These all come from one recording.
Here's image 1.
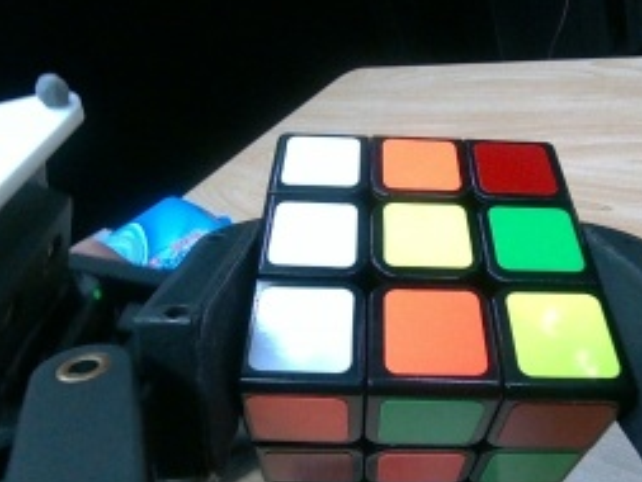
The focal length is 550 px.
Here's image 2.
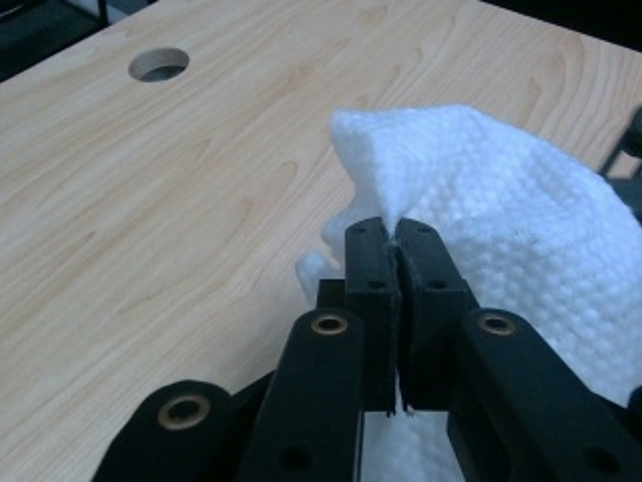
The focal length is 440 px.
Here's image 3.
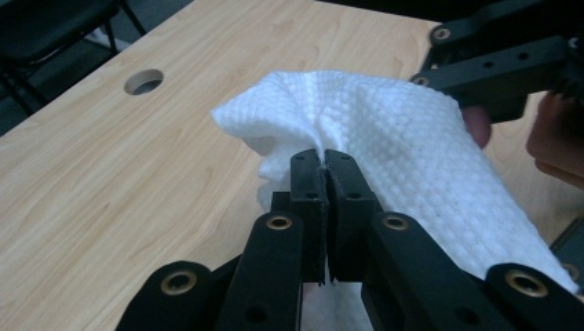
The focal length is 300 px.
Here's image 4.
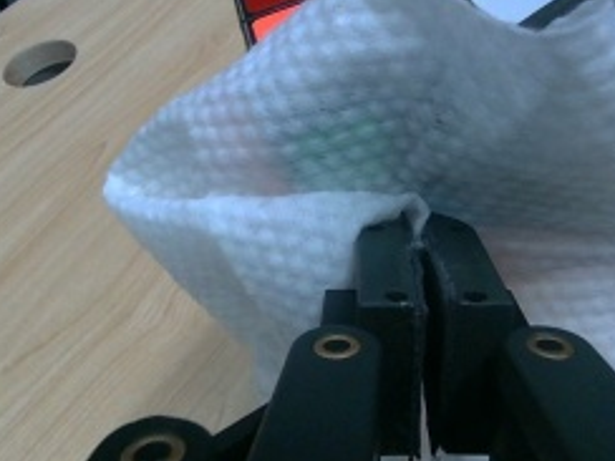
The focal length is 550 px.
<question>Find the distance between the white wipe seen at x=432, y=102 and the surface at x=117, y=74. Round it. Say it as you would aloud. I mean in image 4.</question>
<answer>Thirty-one centimetres.</answer>
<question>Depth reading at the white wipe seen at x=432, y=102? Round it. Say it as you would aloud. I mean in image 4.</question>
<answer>Ten centimetres.</answer>
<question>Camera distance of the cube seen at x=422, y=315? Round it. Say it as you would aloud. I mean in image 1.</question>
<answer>Eight centimetres.</answer>
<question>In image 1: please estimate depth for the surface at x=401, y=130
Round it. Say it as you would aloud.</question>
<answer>Fifty centimetres.</answer>
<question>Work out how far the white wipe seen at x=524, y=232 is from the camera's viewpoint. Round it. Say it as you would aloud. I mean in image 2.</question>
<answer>Ten centimetres.</answer>
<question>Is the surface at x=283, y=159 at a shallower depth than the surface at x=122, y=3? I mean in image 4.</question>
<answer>Yep.</answer>
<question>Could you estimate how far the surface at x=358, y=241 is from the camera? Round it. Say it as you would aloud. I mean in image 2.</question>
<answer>Ten centimetres.</answer>
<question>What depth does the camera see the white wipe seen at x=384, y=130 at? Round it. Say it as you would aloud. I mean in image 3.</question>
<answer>Ten centimetres.</answer>
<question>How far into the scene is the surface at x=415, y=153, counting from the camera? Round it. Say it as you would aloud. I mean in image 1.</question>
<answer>Ten centimetres.</answer>
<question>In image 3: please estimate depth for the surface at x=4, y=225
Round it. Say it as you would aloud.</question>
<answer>Twenty-six centimetres.</answer>
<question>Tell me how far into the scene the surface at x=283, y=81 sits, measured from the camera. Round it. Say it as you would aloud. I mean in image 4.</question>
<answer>Ten centimetres.</answer>
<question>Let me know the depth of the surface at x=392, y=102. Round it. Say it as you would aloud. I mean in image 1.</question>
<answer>Fifty-six centimetres.</answer>
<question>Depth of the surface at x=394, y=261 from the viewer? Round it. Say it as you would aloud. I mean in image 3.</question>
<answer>Six centimetres.</answer>
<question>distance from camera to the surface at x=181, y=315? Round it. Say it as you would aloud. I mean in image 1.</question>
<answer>Six centimetres.</answer>
